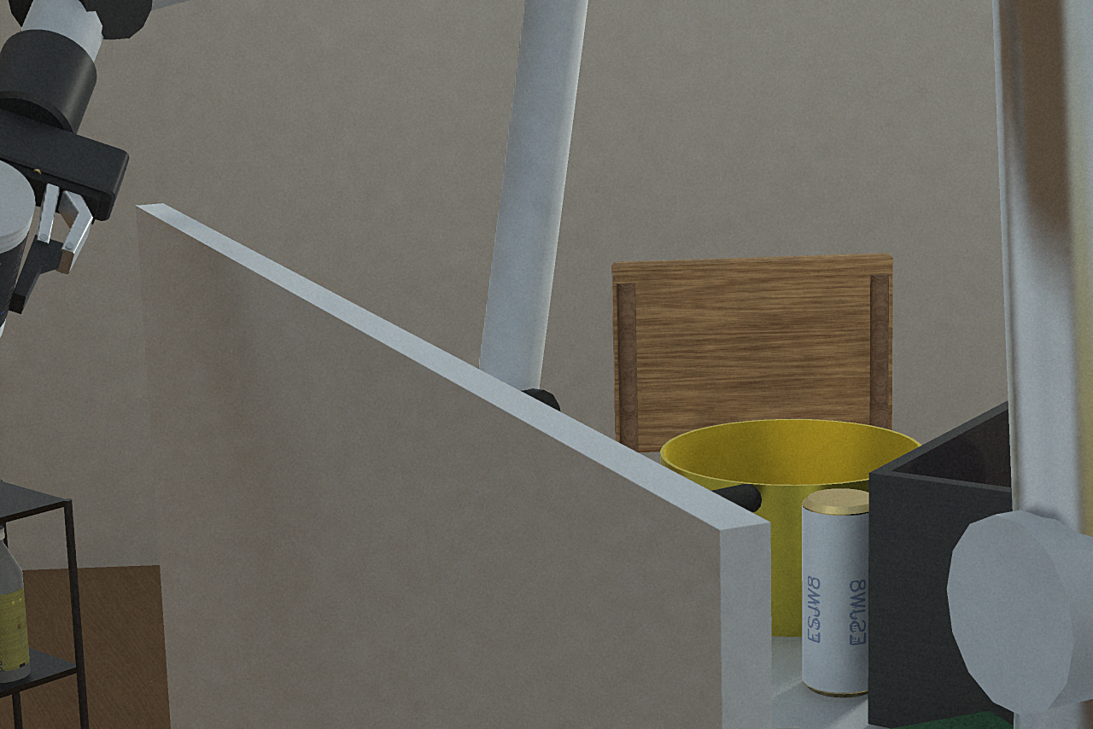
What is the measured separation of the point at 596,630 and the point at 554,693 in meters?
0.062

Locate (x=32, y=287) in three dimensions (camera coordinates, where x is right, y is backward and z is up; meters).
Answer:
(-0.285, -1.249, 0.043)

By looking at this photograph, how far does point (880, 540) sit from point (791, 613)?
21.2 centimetres

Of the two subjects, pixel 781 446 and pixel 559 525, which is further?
pixel 781 446

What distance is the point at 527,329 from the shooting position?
1663mm

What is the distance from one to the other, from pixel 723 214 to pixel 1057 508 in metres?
3.589

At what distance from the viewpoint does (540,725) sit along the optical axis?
0.967 meters

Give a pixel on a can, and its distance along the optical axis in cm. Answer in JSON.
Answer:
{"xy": [835, 592], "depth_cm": 150.1}

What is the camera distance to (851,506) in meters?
1.492

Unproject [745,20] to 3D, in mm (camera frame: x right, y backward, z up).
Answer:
(407, -4599, 702)

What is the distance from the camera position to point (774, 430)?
1.806m

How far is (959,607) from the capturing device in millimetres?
1165

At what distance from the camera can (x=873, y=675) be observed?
146.2 cm

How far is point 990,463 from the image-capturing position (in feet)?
5.161

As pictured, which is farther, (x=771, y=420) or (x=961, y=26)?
(x=961, y=26)

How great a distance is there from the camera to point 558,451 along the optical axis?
0.913 m

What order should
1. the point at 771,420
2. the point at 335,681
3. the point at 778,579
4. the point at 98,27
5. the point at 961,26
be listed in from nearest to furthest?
1. the point at 335,681
2. the point at 98,27
3. the point at 778,579
4. the point at 771,420
5. the point at 961,26

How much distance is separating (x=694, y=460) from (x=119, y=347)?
308.5 centimetres
